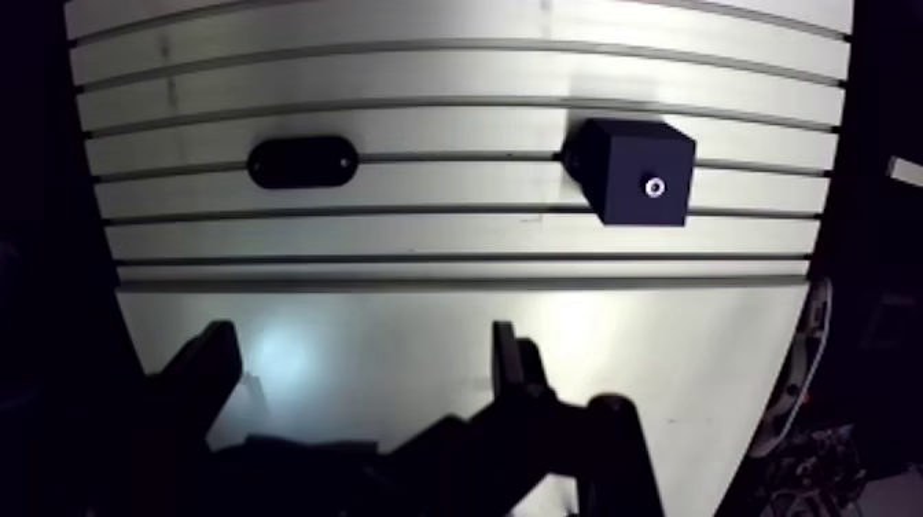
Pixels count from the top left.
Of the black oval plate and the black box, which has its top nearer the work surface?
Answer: black oval plate
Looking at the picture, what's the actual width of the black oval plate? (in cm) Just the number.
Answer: 4.5
